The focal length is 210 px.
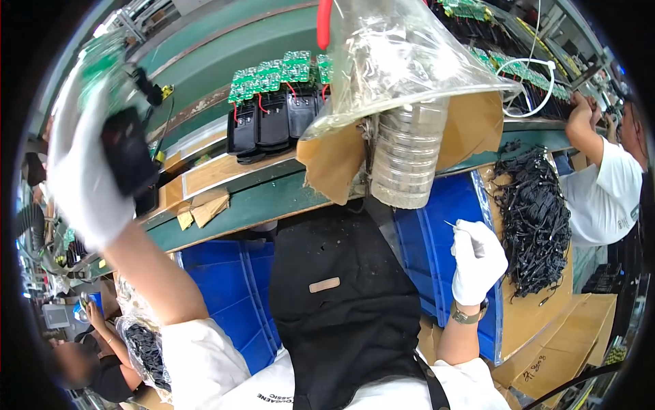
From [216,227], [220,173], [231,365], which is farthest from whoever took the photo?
[216,227]

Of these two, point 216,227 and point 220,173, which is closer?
point 220,173

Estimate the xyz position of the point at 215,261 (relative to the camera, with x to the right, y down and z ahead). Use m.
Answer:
(-0.346, 0.120, 0.510)

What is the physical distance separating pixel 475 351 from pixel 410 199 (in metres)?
0.351

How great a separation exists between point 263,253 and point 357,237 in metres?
0.485

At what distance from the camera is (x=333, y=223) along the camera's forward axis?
462 millimetres

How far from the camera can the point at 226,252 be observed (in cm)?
58.2

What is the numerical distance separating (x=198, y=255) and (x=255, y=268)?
0.333 meters

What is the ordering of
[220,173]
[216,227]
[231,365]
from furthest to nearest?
[216,227] > [220,173] > [231,365]

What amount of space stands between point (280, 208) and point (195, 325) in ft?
0.747

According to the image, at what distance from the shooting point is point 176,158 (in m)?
0.287

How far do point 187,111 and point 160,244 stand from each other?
12.48 inches

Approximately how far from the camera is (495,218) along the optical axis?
33.8 cm

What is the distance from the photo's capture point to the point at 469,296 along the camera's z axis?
0.223 m

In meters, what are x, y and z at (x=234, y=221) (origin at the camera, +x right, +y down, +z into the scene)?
(-0.179, 0.005, 0.332)

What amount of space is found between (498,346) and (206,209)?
0.689 metres

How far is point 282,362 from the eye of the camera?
0.273m

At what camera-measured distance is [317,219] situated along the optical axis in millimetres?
441

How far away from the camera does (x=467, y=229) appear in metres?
0.211

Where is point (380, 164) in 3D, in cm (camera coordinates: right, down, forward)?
(4.1, -5.2, 19.1)

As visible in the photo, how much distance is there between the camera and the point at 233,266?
60.8 cm
